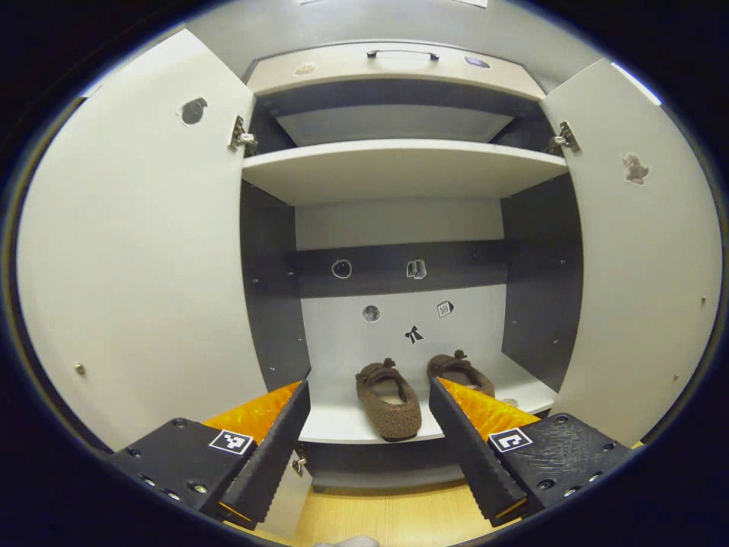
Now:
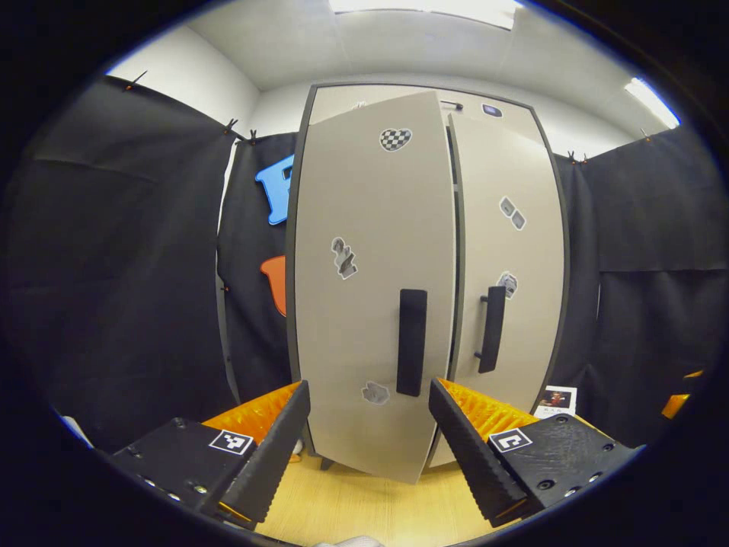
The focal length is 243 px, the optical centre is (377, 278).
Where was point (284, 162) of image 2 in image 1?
hidden
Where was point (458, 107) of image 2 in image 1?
[434, 57]
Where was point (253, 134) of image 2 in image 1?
hidden
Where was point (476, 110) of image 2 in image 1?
[457, 61]
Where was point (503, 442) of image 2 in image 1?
on the gripper
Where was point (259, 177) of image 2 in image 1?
hidden
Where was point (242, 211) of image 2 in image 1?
hidden
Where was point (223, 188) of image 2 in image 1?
hidden
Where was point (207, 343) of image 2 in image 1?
hidden
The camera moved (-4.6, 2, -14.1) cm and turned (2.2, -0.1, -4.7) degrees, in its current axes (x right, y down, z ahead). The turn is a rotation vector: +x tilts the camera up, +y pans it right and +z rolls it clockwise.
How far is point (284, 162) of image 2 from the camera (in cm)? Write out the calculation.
In image 1: hidden, so can't triangulate
Depth by eye ~ 94.7 cm
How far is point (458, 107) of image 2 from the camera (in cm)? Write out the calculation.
In image 1: (434, 57)
Lens distortion: too large to triangulate
Depth by eye ~ 38.4 cm
